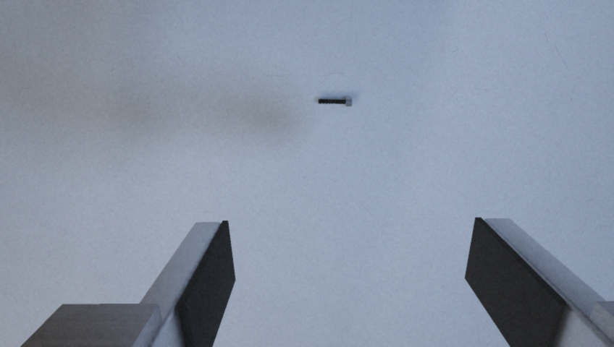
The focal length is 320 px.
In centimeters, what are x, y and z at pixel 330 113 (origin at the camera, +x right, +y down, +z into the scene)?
(1.6, -4.1, 22.2)

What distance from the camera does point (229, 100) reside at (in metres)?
0.224

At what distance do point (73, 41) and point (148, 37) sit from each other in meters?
0.052

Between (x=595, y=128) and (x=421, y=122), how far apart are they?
0.111m

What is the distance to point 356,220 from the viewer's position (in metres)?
0.268

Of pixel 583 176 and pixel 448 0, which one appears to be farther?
pixel 583 176

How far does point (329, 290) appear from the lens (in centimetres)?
31.5

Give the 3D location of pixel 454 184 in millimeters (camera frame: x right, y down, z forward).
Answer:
(110, 8, 243)

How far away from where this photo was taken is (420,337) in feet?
1.113

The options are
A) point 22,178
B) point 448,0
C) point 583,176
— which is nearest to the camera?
point 448,0

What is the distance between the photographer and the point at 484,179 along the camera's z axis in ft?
0.781

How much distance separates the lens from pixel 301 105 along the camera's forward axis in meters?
0.222

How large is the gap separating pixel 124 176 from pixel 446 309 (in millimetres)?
315

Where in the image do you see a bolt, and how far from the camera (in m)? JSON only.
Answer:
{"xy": [337, 101], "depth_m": 0.214}

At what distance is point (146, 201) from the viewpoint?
10.92 inches

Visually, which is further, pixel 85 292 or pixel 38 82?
pixel 85 292

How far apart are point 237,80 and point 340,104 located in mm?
71

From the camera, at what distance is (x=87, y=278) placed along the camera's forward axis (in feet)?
1.111
